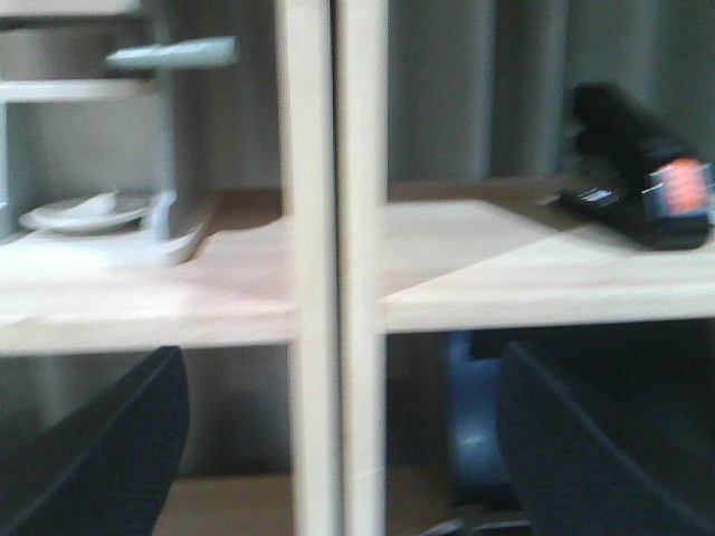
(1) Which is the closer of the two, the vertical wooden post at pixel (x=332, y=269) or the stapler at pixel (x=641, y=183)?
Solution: The vertical wooden post is closer to the camera.
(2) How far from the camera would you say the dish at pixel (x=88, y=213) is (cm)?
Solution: Estimated at 42.0 cm.
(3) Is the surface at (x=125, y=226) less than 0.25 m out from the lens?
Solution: no
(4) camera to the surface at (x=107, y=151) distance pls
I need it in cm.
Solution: It's about 47.8 cm away.
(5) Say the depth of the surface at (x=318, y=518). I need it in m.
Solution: Somewhere near 0.298 m.
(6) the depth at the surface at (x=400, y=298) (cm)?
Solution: 27.4 cm from the camera.
